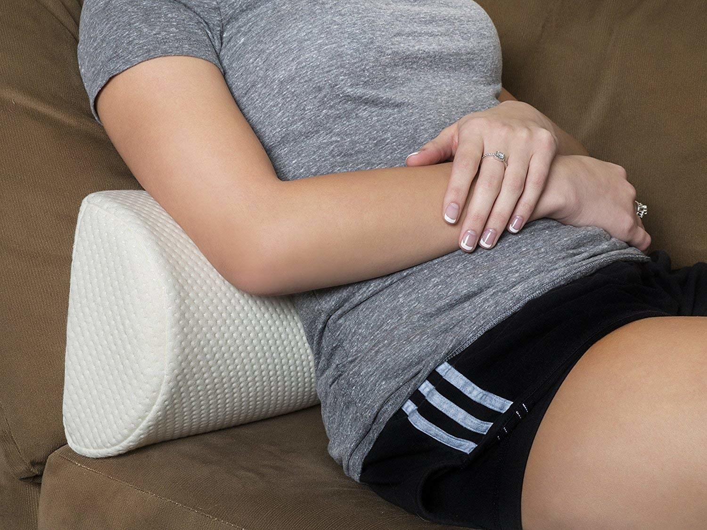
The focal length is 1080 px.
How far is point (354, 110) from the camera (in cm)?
84.2
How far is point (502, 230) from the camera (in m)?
0.78
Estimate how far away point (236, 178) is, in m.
0.77
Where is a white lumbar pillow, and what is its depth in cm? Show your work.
Pixel: (168, 336)
Endpoints: (74, 251), (267, 417)
Apparent span = sqrt((267 - 74)^2 + (417 - 251)^2) = 255 px
Real span ≈ 19.0 cm
Depth = focal length * real span / apparent span = 1080 * 19.0 / 255 = 80.5 cm
